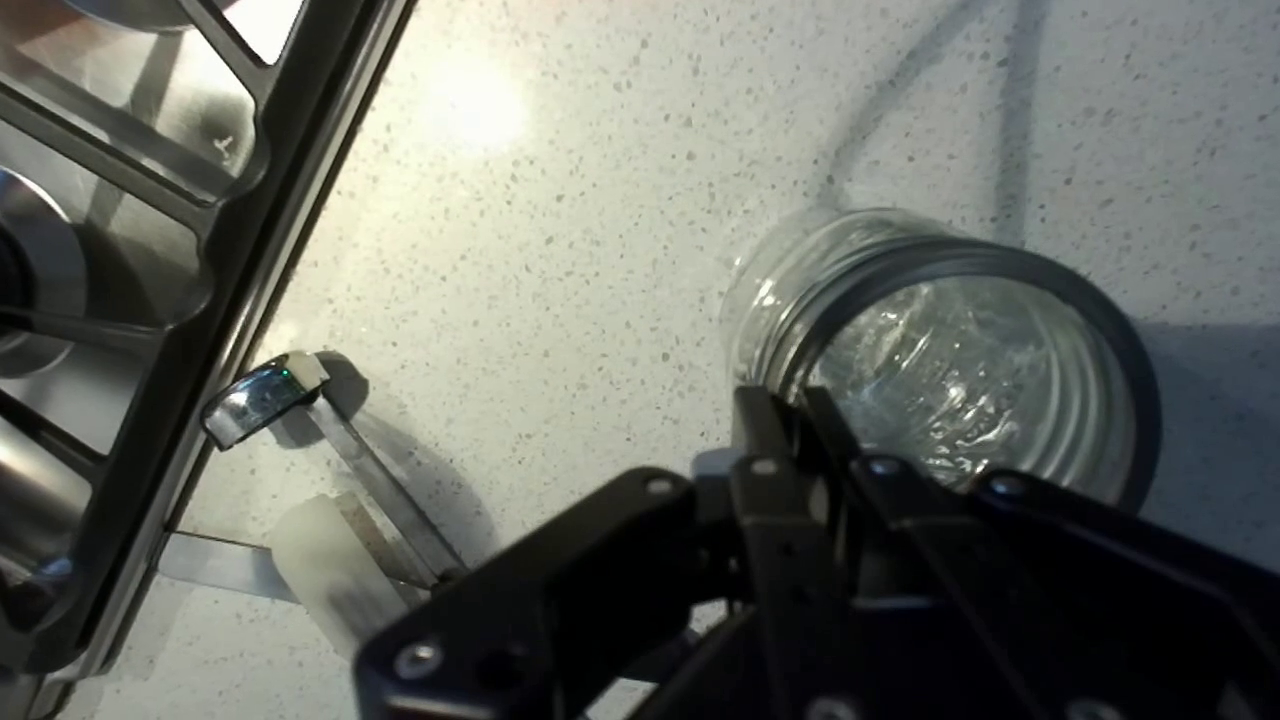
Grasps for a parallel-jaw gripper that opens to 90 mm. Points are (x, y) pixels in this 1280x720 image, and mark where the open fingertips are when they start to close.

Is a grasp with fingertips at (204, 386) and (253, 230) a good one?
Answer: No

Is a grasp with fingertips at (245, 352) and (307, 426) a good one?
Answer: Yes

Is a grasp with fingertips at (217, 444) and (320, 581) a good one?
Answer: No

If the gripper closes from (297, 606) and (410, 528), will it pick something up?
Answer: Yes

